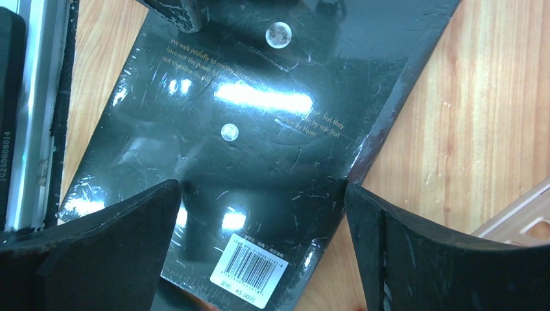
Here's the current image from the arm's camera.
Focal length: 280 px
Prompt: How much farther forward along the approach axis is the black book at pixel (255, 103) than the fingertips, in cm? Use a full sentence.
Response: The forward distance from the fingertips along the approach axis to the black book at pixel (255, 103) is 3.6 centimetres.

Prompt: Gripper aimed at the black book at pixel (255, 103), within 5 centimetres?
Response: Yes

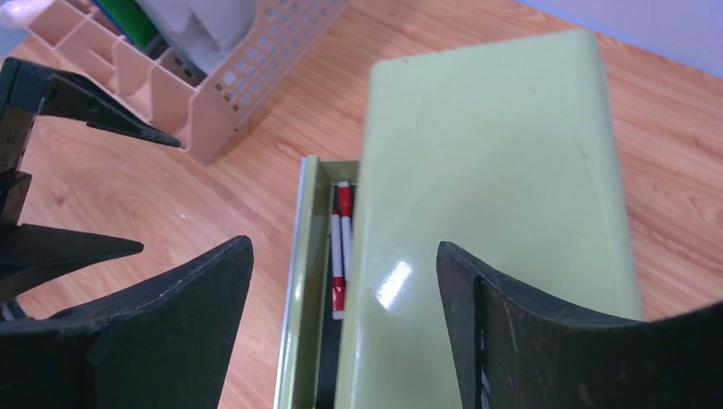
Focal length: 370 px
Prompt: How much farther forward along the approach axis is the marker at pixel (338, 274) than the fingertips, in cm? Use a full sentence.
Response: The forward distance from the fingertips along the approach axis to the marker at pixel (338, 274) is 9.8 centimetres.

